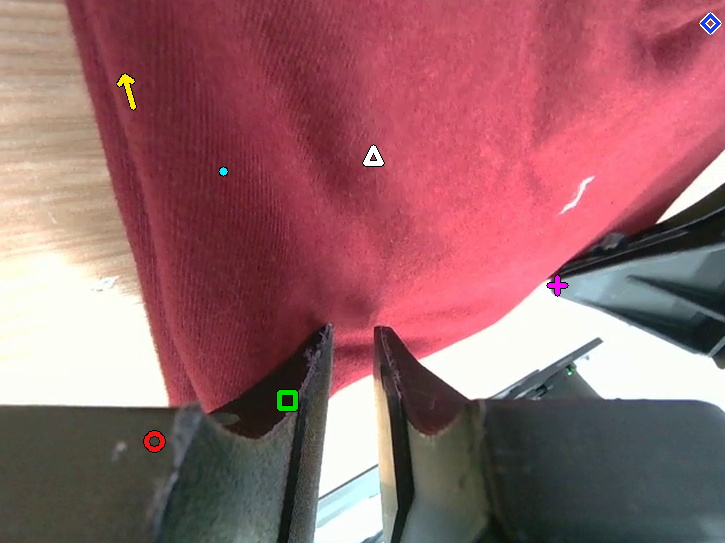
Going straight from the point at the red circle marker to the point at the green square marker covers 2.0 inches.
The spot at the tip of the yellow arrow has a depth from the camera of 2.5 inches.
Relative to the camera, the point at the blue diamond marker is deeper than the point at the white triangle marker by 1.5 inches.
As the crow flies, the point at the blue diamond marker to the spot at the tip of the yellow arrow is 6.7 inches.
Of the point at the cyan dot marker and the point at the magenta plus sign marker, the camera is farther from the point at the magenta plus sign marker.
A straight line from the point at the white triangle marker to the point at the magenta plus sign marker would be 6.7 inches long.
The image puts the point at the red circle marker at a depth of 1.3 inches.
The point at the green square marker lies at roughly 3.2 inches from the camera.
